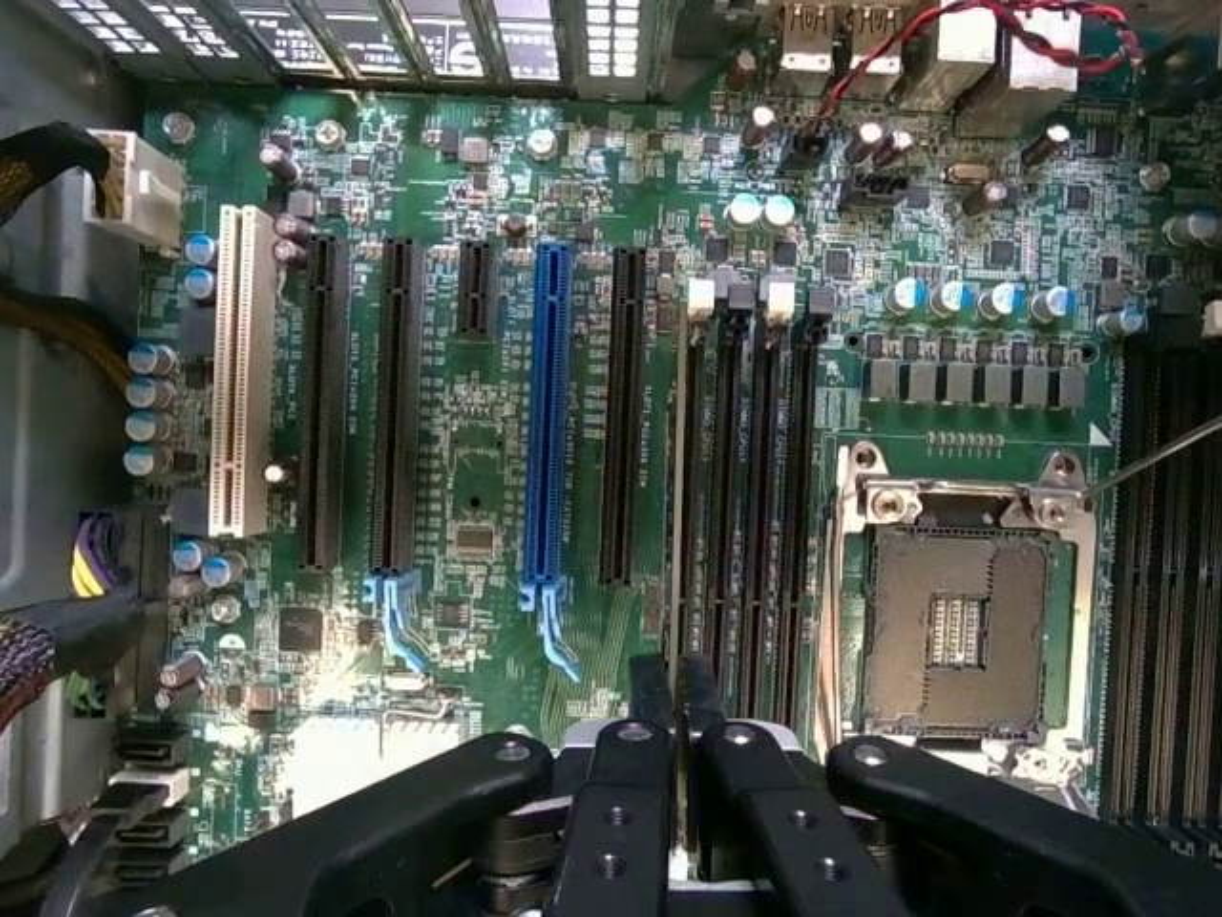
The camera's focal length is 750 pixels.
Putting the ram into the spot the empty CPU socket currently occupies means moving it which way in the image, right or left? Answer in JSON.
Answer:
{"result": "right"}
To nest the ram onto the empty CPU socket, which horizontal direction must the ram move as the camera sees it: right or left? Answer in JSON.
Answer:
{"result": "right"}
